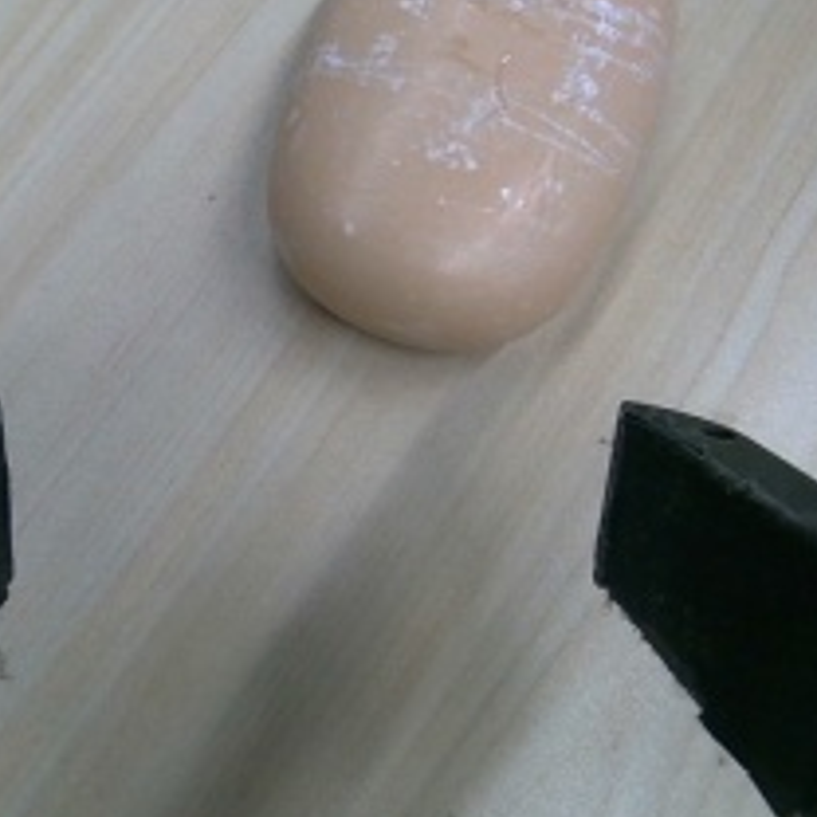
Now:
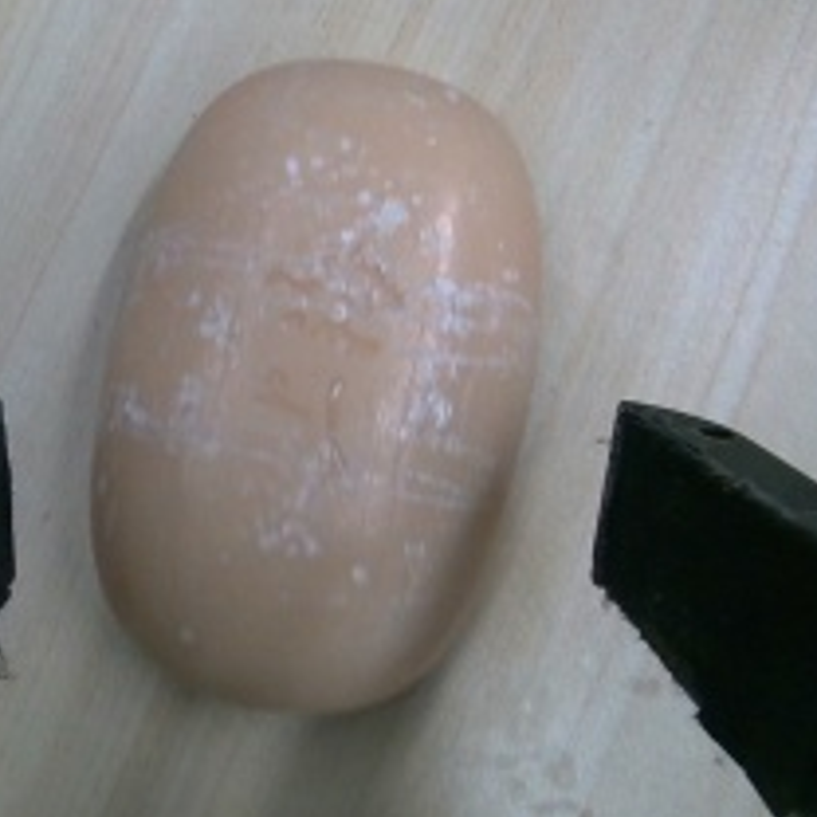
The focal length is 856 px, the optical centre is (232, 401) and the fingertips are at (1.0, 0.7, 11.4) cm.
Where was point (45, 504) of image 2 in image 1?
[210, 189]
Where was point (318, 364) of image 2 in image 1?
[493, 37]
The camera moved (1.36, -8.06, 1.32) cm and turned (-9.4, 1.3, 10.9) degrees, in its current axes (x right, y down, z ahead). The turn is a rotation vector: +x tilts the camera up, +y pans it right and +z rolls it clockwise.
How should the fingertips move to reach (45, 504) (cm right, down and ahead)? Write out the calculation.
In image 1: (210, 189)
Lens distortion: small
With the camera's turn undone = (210, 189) rotated by (9.4, -1.3, -10.9) degrees = (133, 43)
Disparity in y = 43 - 504 = -461 px
Pixels from centre = 43 - 401 = -358 px
Depth = (focal length * move down - pixels from centre * move ahead) / disparity = (856 * (-8.06) - (-358) * 1.32) / (-461) = (-6899.36 - (-472.56)) / (-461) = -6426.8 / (-461) = 13.9 cm
Right of the camera = (x - centre x) * depth / focal length = (45 - 232) * 13.9 / 856 = -3.0 cm
Down from the camera = (y - centre y) * depth / focal length = (504 - 401) * 13.9 / 856 = 1.7 cm
From the fingertips = (right, down, depth) - fingertips = (-3.0, 1.7, 13.9) - (1.0, 0.7, 11.4) = (-4.0, 1.0, 2.5) cm
Between the fingers? no
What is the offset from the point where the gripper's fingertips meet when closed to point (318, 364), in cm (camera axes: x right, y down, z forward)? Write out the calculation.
In image 1: (493, 37)
Lens distortion: small
With the camera's turn undone = (493, 37) rotated by (9.4, -1.3, -10.9) degrees = (402, -186)
Disparity in y = -186 - 364 = -550 px
Pixels from centre = -186 - 401 = -587 px
Depth = (focal length * move down - pixels from centre * move ahead) / disparity = (856 * (-8.06) - (-587) * 1.32) / (-550) = (-6899.36 - (-774.84)) / (-550) = -6124.52 / (-550) = 11.1 cm
Right of the camera = (x - centre x) * depth / focal length = (318 - 232) * 11.1 / 856 = 1.1 cm
Down from the camera = (y - centre y) * depth / focal length = (364 - 401) * 11.1 / 856 = -0.5 cm
From the fingertips = (right, down, depth) - fingertips = (1.1, -0.5, 11.1) - (1.0, 0.7, 11.4) = (0.1, -1.2, -0.3) cm
Between the fingers? maybe
